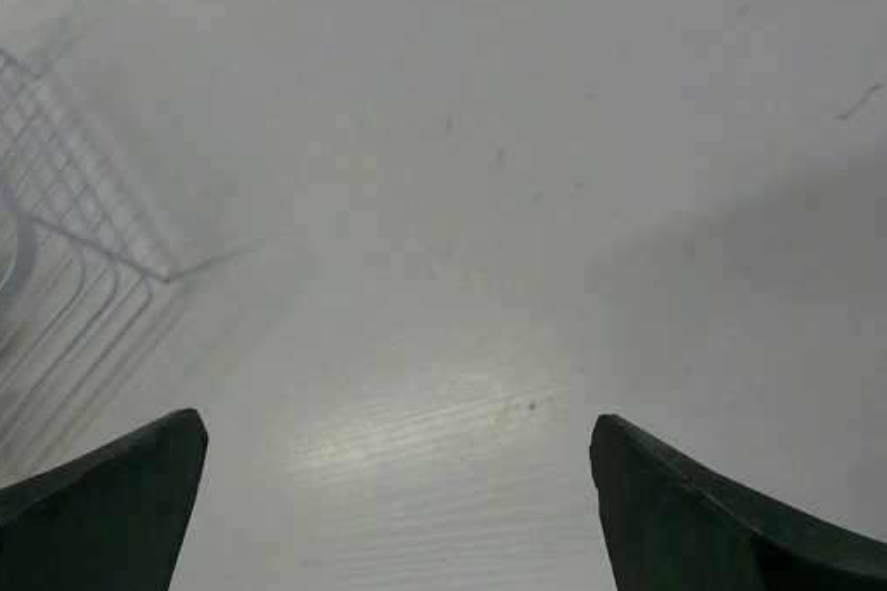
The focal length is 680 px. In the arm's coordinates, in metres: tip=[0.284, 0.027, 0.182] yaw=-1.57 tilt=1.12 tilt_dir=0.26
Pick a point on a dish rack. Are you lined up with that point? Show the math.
Dish rack: at (30, 330)
Going straight down, the gripper lands at: (592, 449)
Gap right in the picture: about -0.387 m
Gap up in the picture: about 0.087 m
Picture right, in the arm's axes = (cos(yaw), sin(yaw)) = (cos(-1.57), sin(-1.57)) = (0.001, -1.000)
Picture up, in the arm's axes = (-sin(yaw), cos(yaw)) = (1.000, 0.001)
Move = gap right * picture right + gap up * picture up = -0.387 * (0.001, -1.000) + 0.087 * (1.000, 0.001) = (0.087, 0.387) m
Target = tip + move = (0.284, 0.027) + (0.087, 0.387) = (0.371, 0.414) m
Distance to move = sqrt(0.087^2 + 0.387^2) = 0.397 m
Lined up (within 0.02 m)? 0.397 >= 0.02, so no
